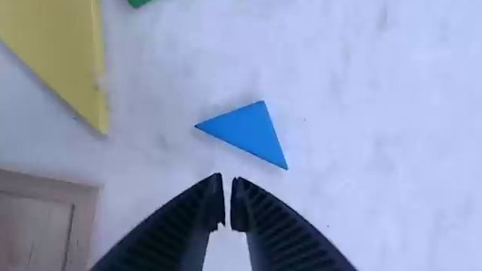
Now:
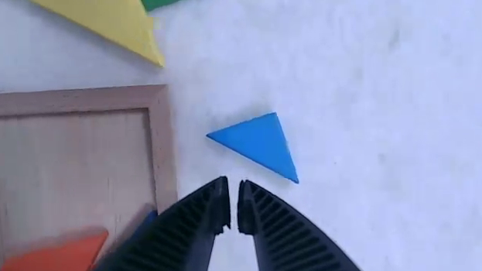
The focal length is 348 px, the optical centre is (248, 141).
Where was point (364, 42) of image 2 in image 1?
[353, 27]
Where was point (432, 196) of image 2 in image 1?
[427, 183]
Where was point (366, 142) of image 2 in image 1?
[357, 129]
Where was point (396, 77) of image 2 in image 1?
[387, 61]
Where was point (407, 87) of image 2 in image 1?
[398, 72]
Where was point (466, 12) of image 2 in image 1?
out of view
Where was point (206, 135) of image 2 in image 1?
[194, 126]
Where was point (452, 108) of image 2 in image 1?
[446, 92]
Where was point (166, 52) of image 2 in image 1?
[152, 42]
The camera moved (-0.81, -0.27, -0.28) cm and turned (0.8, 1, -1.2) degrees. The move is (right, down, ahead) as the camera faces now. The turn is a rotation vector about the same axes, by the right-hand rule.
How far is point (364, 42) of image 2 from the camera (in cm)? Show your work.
In image 1: (353, 27)
Lens distortion: small
With the camera's turn undone = (353, 27) rotated by (-0.8, -1, 1.2) degrees = (348, 35)
Shift in x = 348 - 364 = -16 px
Pixels from centre = 348 - 248 = 100 px
Depth = (focal length × move right - pixels from centre × move ahead) / shift = (348 × (-0.81) - 100 × (-0.28)) / (-16) = (-281.88 - (-28)) / (-16) = -253.88 / (-16) = 15.9 cm
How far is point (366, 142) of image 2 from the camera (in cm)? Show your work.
In image 1: (357, 129)
Lens distortion: small
With the camera's turn undone = (357, 129) rotated by (-0.8, -1, 1.2) degrees = (351, 136)
Shift in x = 351 - 366 = -15 px
Pixels from centre = 351 - 248 = 103 px
Depth = (focal length × move right - pixels from centre × move ahead) / shift = (348 × (-0.81) - 103 × (-0.28)) / (-15) = (-281.88 - (-28.84)) / (-15) = -253.04 / (-15) = 16.9 cm
